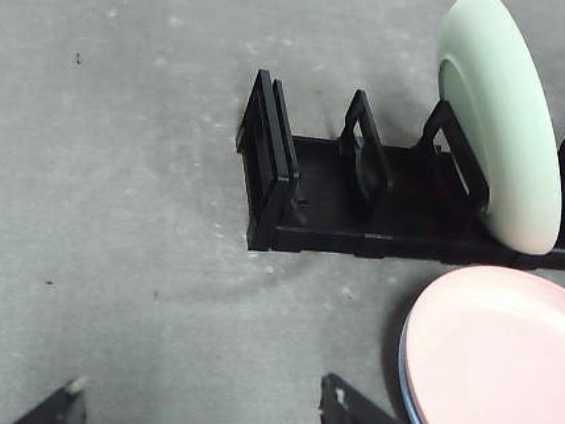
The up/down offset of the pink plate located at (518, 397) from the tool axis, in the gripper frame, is 16.9 cm down.
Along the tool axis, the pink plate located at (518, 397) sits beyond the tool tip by 25.0 cm.
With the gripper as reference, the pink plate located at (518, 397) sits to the right.
